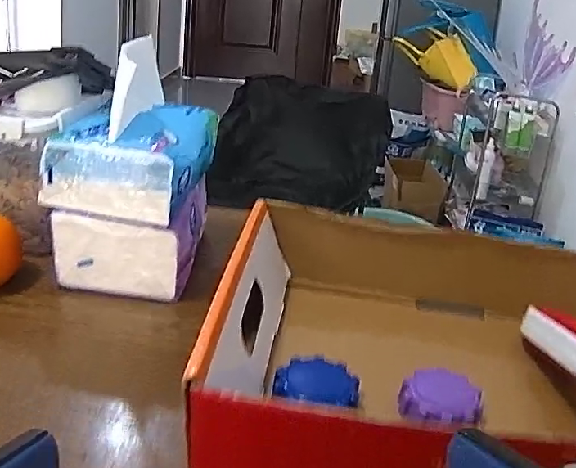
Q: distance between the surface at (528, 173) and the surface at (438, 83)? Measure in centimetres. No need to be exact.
81

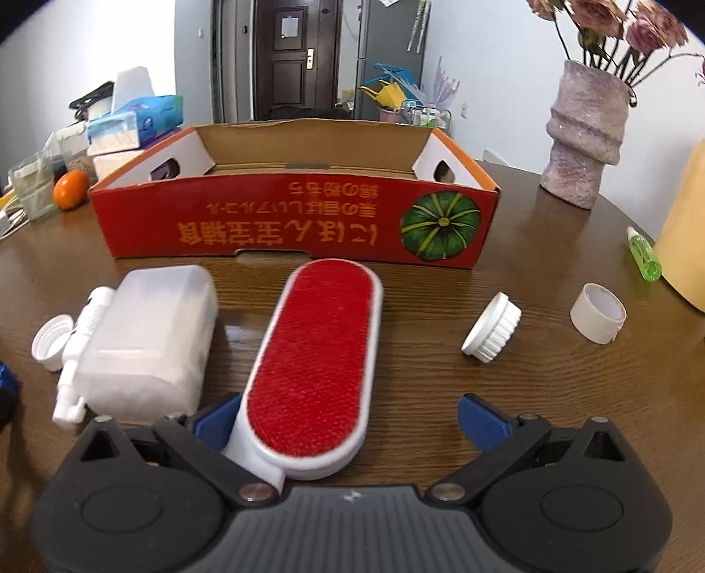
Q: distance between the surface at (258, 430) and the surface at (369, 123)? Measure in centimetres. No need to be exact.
39

